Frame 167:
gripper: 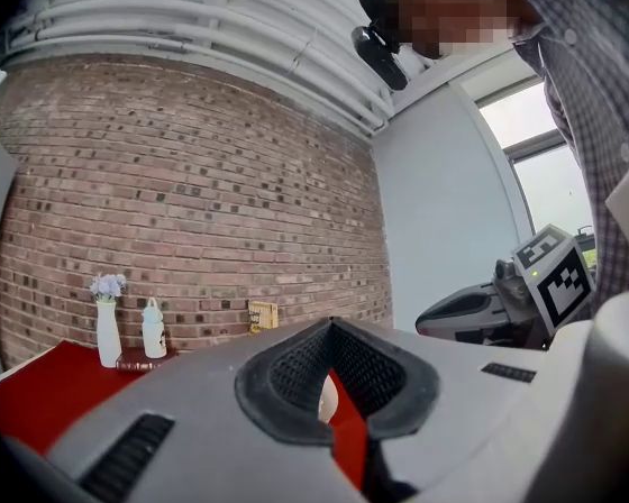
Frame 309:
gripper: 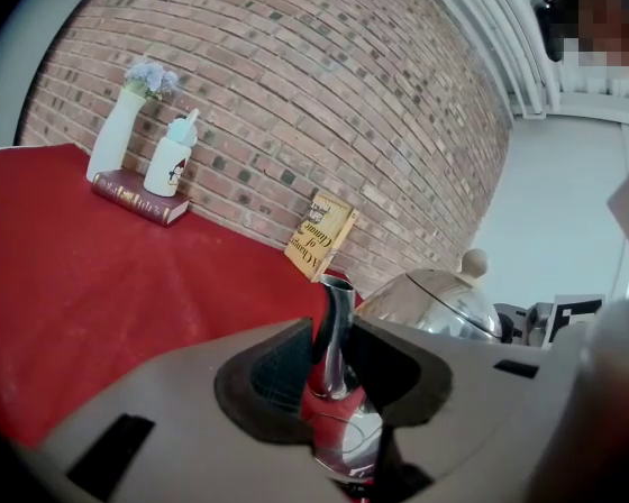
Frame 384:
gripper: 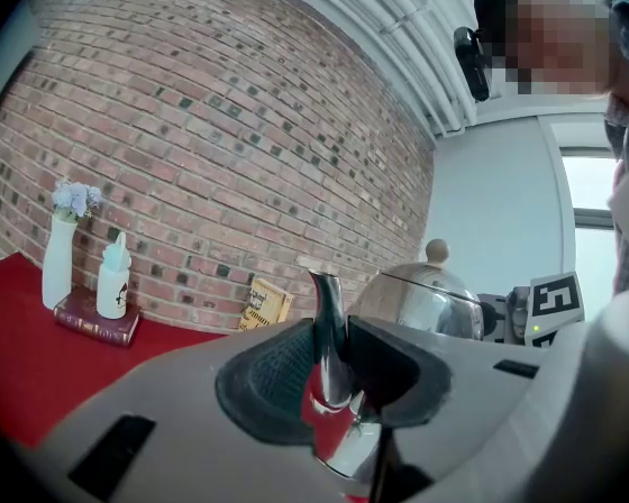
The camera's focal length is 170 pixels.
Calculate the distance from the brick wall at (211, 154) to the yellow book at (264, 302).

50.3 cm

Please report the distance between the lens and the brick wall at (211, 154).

44.9 cm

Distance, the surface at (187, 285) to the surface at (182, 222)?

19.7 cm

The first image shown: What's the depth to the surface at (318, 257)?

105.2 cm

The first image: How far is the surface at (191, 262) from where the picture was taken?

67.0 cm

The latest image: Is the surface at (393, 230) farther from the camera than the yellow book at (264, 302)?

yes

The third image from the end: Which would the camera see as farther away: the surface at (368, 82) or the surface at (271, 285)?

the surface at (368, 82)

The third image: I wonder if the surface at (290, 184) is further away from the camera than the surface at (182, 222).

yes

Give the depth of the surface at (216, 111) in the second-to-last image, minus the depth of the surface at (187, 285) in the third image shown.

-11.9 cm

